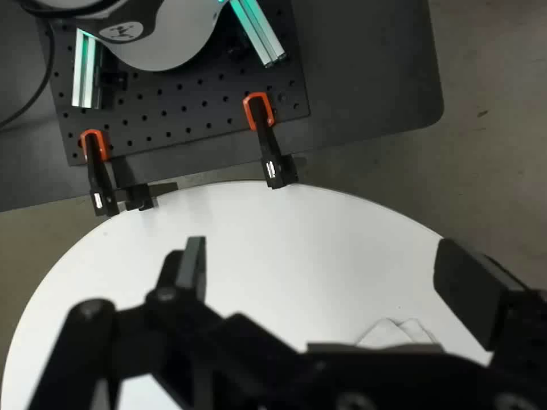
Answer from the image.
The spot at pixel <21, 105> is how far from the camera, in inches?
21.1 in

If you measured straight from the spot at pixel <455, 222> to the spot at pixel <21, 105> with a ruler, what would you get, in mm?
1183 mm

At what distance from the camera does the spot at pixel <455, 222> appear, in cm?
130.4 cm

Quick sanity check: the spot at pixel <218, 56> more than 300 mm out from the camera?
Yes

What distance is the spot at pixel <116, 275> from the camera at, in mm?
650 mm

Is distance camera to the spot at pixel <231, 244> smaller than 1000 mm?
Yes

